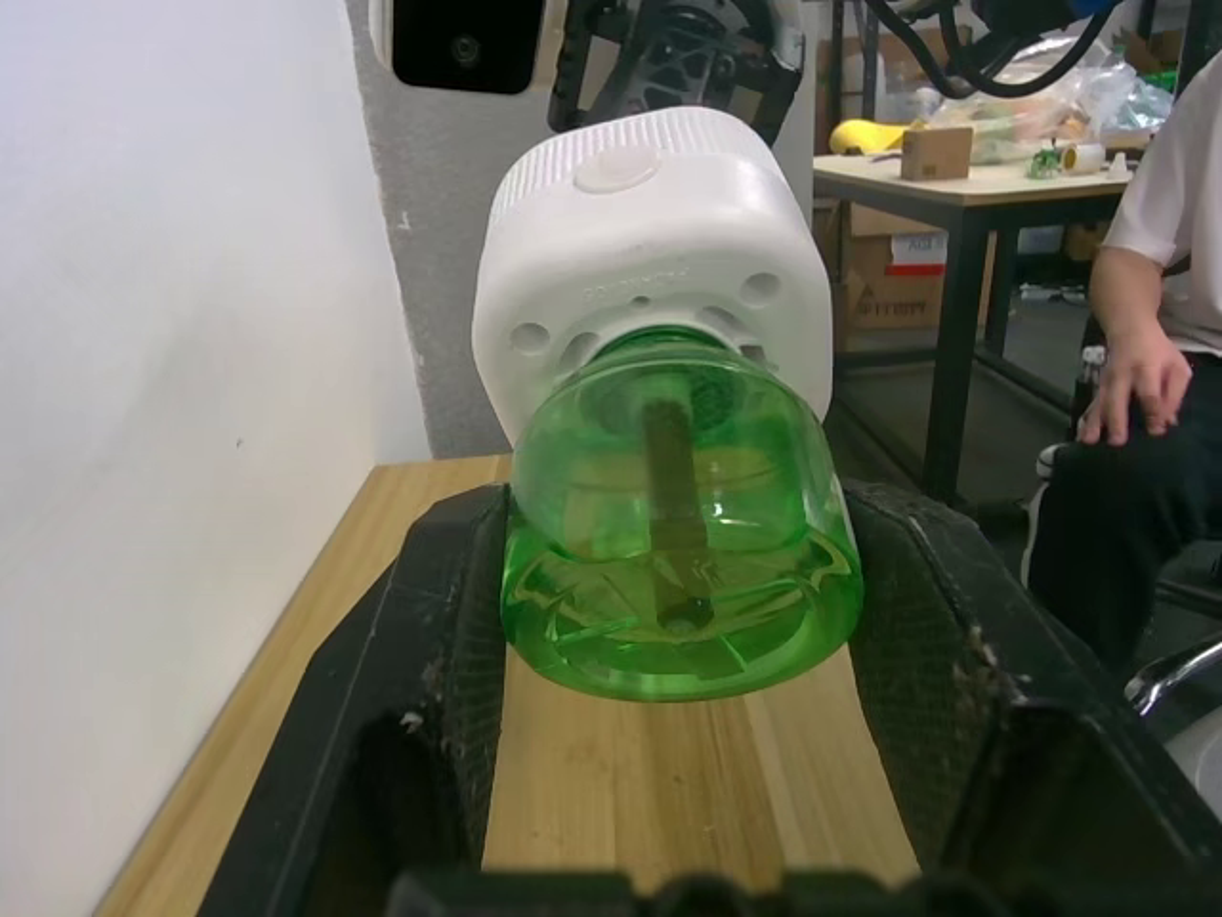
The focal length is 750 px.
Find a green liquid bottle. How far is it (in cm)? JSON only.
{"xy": [684, 568], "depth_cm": 8.2}
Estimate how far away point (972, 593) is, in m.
0.068
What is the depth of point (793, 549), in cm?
8.0
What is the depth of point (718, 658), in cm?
9.0
